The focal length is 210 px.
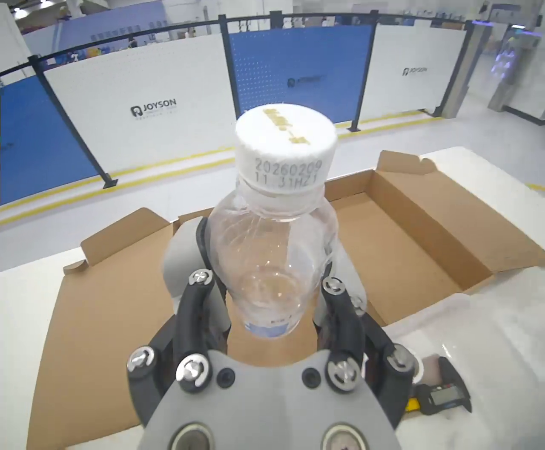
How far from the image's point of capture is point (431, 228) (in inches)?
15.07

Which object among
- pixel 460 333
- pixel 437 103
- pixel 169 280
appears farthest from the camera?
pixel 437 103

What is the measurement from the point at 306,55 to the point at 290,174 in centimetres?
249.9

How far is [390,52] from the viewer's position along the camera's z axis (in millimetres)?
2032

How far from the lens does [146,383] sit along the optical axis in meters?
0.06

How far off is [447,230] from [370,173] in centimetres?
20.9

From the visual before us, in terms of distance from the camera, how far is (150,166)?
2.21 m

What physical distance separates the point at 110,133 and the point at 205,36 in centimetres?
120.8

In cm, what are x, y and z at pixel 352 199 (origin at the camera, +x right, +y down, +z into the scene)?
(21.3, -8.8, 51.5)

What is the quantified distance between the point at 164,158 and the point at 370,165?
2.17 meters

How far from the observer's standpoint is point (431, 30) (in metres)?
1.94

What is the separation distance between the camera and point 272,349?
1.013 feet

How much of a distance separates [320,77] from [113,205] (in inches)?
95.99

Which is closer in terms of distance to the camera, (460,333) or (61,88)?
(460,333)

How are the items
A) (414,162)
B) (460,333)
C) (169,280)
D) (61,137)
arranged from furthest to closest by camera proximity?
1. (61,137)
2. (414,162)
3. (460,333)
4. (169,280)

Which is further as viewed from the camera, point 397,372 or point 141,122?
point 141,122

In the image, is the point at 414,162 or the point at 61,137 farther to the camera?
the point at 61,137

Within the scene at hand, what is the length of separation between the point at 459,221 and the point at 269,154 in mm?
504

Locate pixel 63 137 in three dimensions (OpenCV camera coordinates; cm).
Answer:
(-187.1, -87.6, 171.6)

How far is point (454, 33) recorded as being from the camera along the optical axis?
79.06 inches

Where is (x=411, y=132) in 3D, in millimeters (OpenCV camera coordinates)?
(1758, -1244, 2409)

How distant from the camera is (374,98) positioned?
2.38 m

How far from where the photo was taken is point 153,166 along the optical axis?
2.22 metres
